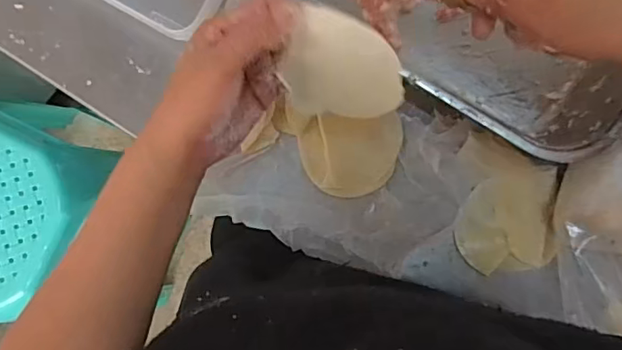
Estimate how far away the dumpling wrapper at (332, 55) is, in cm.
33.2
